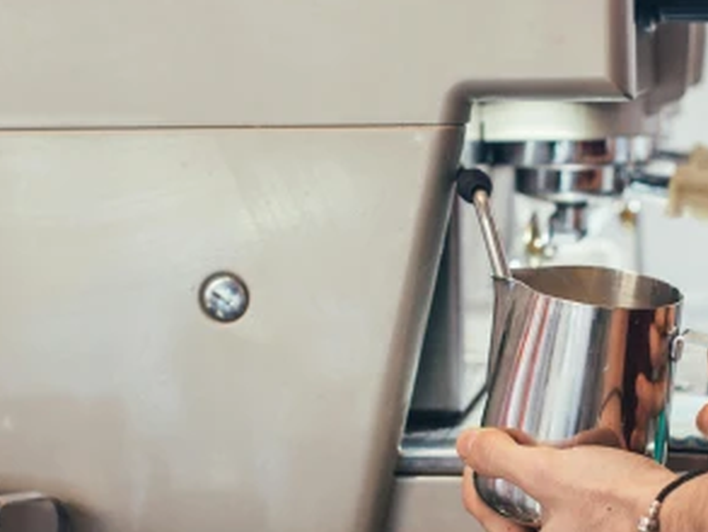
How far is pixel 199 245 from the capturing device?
3.87 feet

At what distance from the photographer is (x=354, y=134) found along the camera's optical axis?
3.78ft

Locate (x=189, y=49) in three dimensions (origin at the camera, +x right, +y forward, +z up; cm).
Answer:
(-10, 117, 13)

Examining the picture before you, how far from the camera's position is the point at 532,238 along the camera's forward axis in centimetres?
177

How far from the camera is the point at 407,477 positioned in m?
1.20

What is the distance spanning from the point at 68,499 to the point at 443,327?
283 mm

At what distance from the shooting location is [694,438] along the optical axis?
125 cm

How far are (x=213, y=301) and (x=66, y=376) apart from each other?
0.10m

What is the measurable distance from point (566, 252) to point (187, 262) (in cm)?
121

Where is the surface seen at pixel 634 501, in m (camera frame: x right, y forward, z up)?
(0.14, 0.95, -0.12)

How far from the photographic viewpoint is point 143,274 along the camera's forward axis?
1.19 m

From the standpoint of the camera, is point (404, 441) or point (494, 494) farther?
point (404, 441)

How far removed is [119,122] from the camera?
1184mm

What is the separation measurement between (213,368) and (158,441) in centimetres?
6

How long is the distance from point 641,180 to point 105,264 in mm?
496

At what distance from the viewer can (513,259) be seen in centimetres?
182

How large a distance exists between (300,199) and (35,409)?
215 mm

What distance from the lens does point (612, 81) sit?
1102mm

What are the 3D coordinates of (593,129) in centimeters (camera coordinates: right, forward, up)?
(15, 122, 9)
